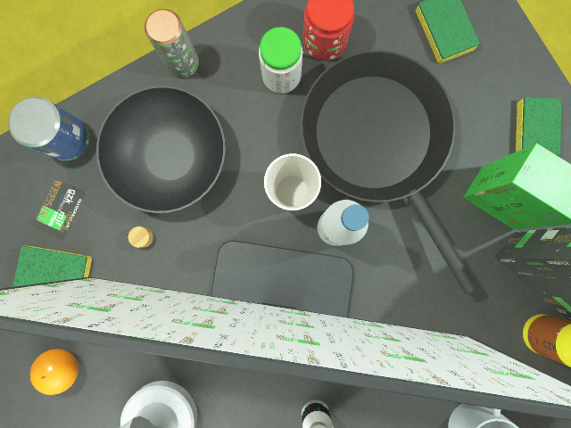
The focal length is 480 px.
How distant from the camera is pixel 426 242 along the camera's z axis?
0.775 meters

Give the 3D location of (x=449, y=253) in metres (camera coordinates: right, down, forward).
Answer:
(0.242, 0.059, 0.711)

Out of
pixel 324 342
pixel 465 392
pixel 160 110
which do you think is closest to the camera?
pixel 465 392

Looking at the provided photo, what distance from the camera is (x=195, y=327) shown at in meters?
0.411

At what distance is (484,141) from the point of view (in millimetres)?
788

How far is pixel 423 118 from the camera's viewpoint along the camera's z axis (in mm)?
787

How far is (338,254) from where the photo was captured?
775 millimetres

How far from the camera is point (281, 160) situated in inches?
27.09

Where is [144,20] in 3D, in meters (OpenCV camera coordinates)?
(-0.428, -0.588, 1.456)

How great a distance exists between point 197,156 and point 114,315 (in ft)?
1.359

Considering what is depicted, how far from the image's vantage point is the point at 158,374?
762 millimetres

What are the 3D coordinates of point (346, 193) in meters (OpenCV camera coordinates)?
(0.094, -0.032, 0.737)

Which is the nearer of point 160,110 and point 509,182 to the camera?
point 509,182

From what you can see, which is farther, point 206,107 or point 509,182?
point 206,107

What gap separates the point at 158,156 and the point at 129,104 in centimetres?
9.1

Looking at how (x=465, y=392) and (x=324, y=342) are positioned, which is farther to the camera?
(x=324, y=342)

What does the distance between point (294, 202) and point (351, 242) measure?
0.172 meters

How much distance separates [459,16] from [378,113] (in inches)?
7.93

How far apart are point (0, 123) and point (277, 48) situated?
3.696 ft

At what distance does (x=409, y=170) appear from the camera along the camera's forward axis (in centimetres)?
78.1

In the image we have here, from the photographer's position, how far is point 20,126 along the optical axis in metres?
0.682

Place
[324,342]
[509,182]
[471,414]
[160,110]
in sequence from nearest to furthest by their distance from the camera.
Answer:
[324,342] → [509,182] → [471,414] → [160,110]

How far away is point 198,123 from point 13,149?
0.310 m
